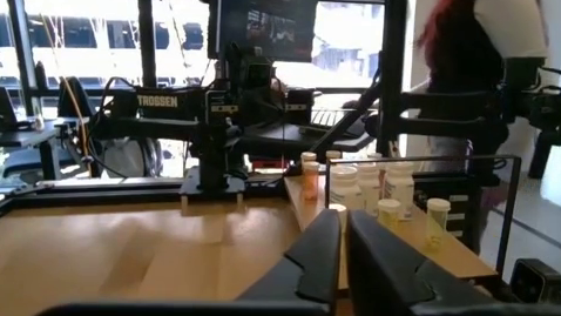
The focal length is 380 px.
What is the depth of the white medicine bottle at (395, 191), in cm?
55.0
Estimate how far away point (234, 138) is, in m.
0.767
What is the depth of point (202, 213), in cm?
69.5
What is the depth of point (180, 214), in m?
0.690
